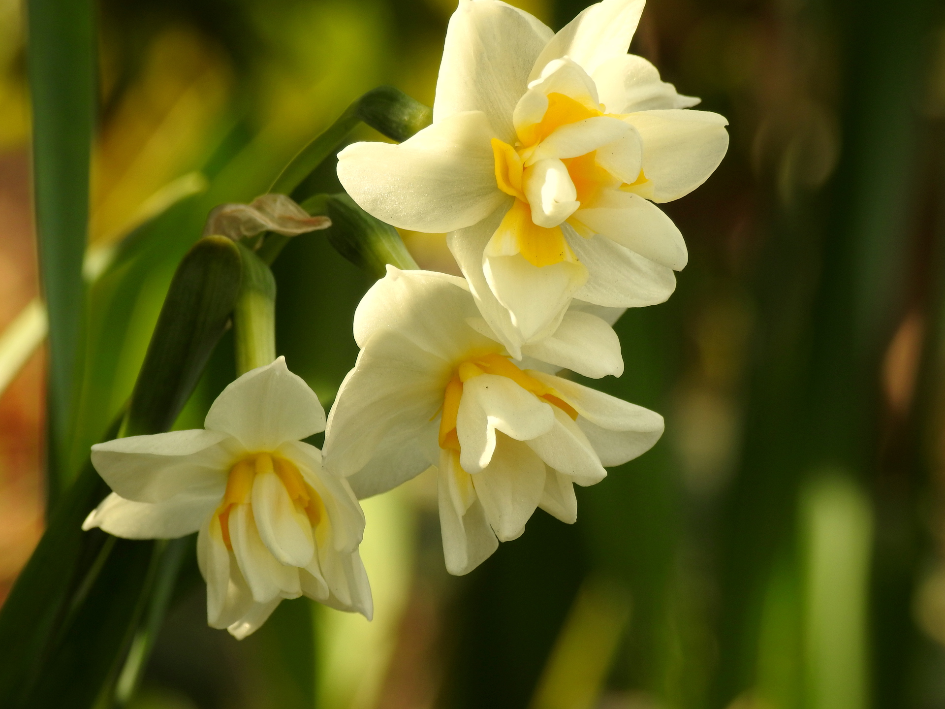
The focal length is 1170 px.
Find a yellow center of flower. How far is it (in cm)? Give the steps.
Pixel: (578, 170)
Edge pixels: (532, 265), (566, 96)
Size in the image = sqrt((566 - 532)^2 + (265 - 96)^2) = 172 px
Real size ≈ 2.0 cm
Depth = focal length * real size / size in the image = 1170 * 2.0 / 172 = 13.6 cm
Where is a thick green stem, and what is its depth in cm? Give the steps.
Pixel: (367, 111)
Edge pixels: (258, 250), (405, 94)
Size in the image = sqrt((405 - 258)^2 + (250 - 94)^2) = 214 px
Real size ≈ 2.7 cm
Depth = focal length * real size / size in the image = 1170 * 2.7 / 214 = 14.8 cm
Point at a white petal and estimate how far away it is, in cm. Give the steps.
Pixel: (427, 175)
Edge pixels: (342, 184), (493, 167)
Size in the image = sqrt((493 - 342)^2 + (184 - 167)^2) = 152 px
Real size ≈ 1.7 cm
Depth = focal length * real size / size in the image = 1170 * 1.7 / 152 = 13.1 cm
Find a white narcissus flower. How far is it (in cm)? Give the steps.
Pixel: (477, 413)
Edge pixels: (350, 373), (636, 456)
Size in the image = sqrt((636 - 350)^2 + (456 - 373)^2) = 298 px
Real size ≈ 3.6 cm
Depth = focal length * real size / size in the image = 1170 * 3.6 / 298 = 14.1 cm
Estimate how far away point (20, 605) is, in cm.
15.4
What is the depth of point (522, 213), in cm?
13.8
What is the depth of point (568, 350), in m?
0.139
